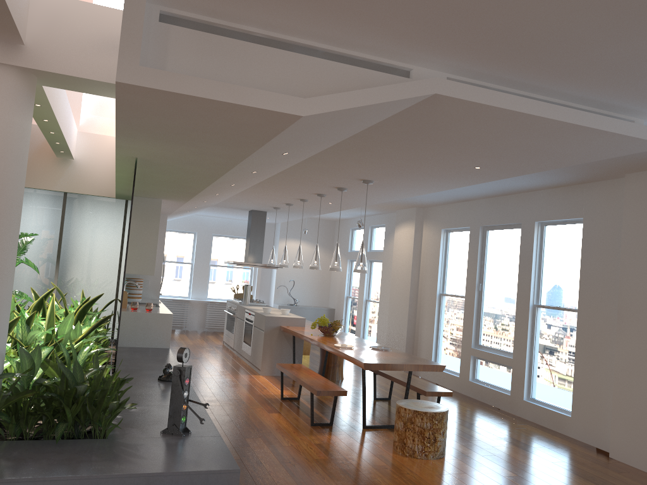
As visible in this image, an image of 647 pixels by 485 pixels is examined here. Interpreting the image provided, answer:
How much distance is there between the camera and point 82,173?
7.41 metres

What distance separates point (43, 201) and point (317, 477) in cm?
533

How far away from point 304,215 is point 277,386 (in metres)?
3.86

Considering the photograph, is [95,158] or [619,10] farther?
[95,158]

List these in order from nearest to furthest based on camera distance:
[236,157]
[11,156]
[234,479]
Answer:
1. [234,479]
2. [11,156]
3. [236,157]

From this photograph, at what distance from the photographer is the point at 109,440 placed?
3.43 m

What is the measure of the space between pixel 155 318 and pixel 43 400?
3.77 meters

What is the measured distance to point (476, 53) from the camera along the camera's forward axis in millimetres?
2919

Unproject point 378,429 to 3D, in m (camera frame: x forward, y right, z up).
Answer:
(5.56, 0.55, -1.86)

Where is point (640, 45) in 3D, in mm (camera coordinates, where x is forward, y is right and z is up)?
(2656, 1505, 936)

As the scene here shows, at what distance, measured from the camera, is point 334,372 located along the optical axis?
794 cm

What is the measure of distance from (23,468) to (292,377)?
338 cm

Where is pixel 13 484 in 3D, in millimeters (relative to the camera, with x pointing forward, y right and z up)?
(2744, -1518, -1184)

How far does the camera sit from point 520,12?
2445 millimetres

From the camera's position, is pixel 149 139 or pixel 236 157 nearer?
pixel 149 139

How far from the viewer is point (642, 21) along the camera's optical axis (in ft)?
7.98

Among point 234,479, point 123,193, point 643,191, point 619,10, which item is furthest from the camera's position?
point 123,193

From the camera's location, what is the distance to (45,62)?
3.39 m

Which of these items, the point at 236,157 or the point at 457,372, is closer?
the point at 236,157

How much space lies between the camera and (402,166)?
508 cm

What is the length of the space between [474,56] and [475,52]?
0.05 m

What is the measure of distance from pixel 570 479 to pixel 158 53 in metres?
4.40

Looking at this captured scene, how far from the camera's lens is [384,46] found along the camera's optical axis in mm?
2921
